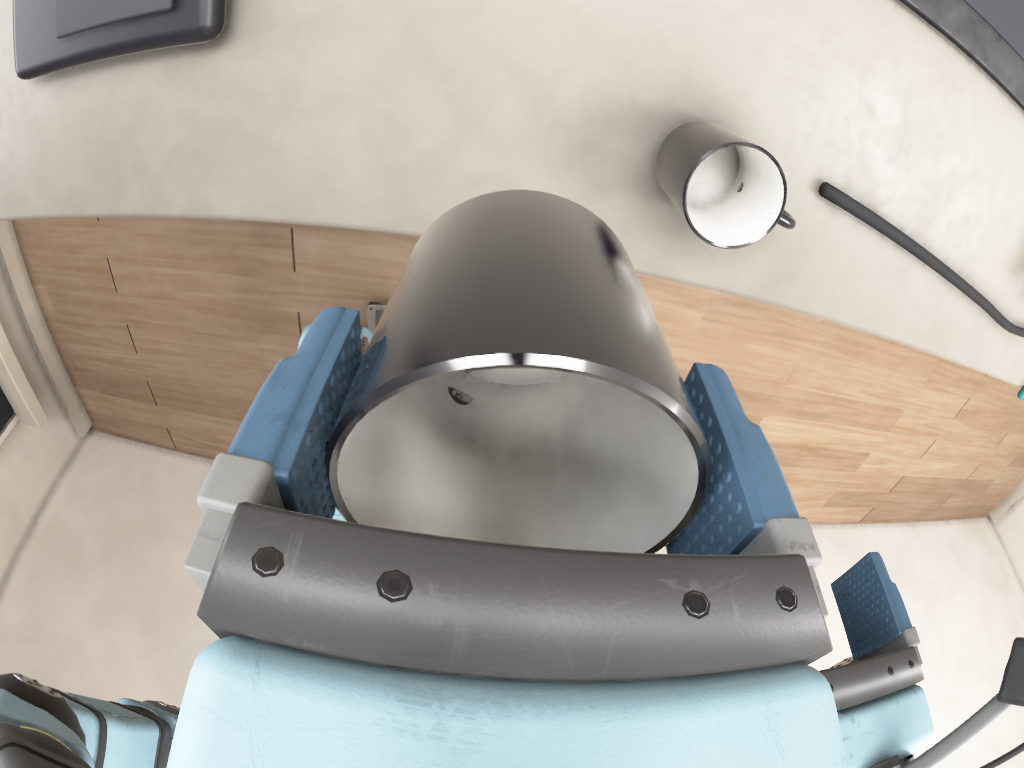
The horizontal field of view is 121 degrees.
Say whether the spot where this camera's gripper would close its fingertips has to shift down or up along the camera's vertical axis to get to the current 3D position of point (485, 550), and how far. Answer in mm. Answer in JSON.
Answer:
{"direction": "down", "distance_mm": 22}

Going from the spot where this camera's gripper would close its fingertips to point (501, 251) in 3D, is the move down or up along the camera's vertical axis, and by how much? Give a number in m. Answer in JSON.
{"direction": "up", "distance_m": 0.032}

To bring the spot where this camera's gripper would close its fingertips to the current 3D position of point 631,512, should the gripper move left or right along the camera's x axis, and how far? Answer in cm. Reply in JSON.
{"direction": "right", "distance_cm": 3.2}

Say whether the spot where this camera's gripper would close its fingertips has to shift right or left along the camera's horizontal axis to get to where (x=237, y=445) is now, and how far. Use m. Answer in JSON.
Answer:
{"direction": "left", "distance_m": 0.052}

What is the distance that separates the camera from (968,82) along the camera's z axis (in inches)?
10.83

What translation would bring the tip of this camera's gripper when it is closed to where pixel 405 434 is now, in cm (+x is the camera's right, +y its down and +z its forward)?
(-3.6, 1.4, 1.8)

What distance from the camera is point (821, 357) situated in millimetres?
1450

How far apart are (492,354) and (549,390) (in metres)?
0.115

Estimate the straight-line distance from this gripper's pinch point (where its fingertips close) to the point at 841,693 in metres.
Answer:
0.185

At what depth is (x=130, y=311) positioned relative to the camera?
1347mm

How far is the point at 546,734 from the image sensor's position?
0.046m

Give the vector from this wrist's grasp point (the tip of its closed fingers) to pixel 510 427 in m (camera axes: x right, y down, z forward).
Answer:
(-0.003, 0.015, 0.049)

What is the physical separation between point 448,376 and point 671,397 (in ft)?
0.375

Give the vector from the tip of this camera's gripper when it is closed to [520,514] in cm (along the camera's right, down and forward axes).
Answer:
(0.0, 4.1, 2.1)

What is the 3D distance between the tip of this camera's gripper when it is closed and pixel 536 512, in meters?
0.045

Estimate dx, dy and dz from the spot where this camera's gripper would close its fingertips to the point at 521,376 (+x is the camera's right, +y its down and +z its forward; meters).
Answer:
(0.001, -0.004, 0.063)

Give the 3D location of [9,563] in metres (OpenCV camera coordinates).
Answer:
(-2.144, 0.766, 1.154)

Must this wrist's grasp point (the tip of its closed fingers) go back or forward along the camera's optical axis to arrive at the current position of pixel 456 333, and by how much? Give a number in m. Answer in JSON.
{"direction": "back", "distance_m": 0.047}

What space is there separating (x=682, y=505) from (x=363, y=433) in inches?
3.28

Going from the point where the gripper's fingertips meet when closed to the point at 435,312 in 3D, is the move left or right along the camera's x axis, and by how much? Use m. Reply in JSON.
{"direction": "left", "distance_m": 0.017}
